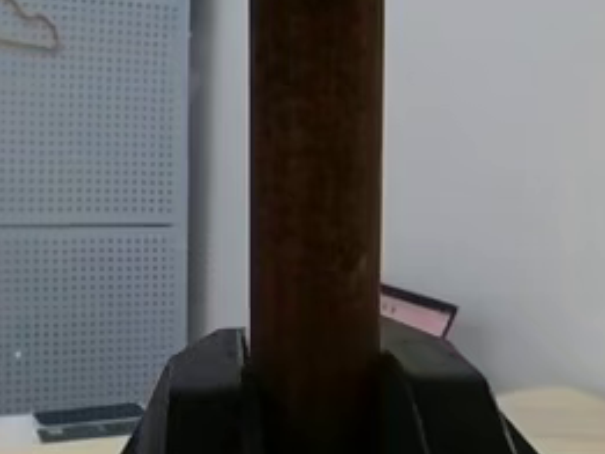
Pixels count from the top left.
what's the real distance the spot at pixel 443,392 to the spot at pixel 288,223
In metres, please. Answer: 0.020
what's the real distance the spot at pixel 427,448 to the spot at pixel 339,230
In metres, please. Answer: 0.021
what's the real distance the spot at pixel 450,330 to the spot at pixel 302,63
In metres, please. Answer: 0.976
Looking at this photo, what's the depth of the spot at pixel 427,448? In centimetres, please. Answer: 7.1
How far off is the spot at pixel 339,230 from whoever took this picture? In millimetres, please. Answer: 82
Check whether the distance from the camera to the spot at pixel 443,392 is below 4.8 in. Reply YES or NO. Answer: YES
